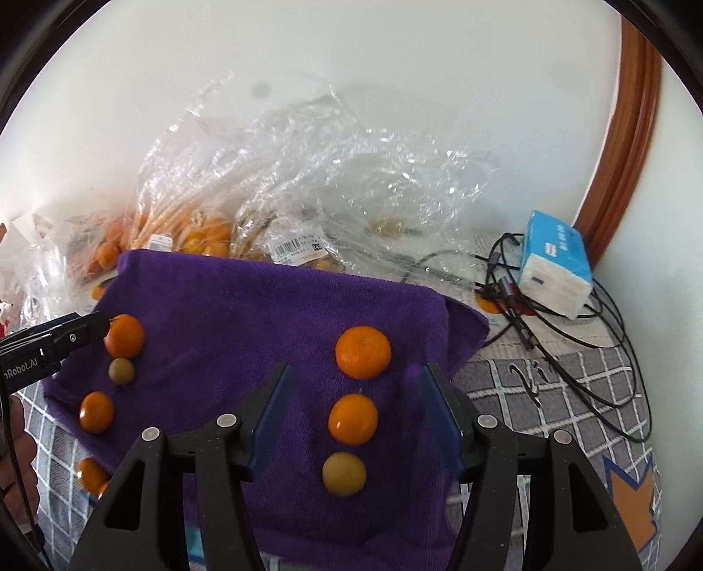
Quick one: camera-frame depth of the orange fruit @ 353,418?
15.2 cm
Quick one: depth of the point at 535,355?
21.8 cm
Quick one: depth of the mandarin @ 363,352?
18.4 cm
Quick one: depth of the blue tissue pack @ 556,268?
22.9 cm
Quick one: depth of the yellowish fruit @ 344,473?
13.2 cm
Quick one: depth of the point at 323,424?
16.9 cm
